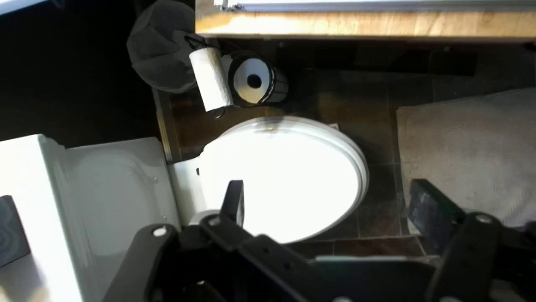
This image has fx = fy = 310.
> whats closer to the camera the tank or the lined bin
The tank.
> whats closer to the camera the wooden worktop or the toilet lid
The wooden worktop.
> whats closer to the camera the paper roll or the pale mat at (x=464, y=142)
The paper roll.
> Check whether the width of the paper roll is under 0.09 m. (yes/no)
Yes.
